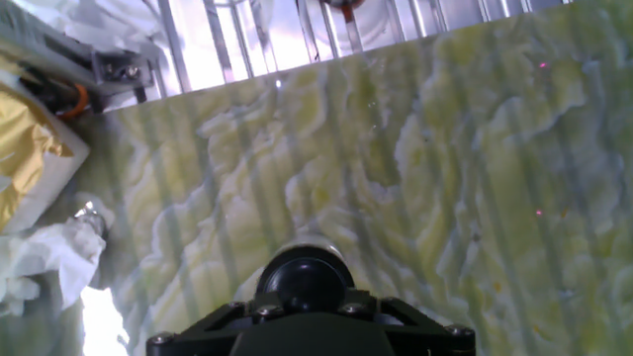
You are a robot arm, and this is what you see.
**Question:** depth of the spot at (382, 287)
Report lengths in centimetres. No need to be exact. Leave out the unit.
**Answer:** 40

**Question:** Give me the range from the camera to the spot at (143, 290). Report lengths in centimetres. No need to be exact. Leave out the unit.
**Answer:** 39

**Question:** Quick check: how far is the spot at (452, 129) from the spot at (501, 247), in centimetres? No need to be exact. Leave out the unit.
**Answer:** 12

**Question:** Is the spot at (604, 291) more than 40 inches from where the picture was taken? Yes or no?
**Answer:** No.

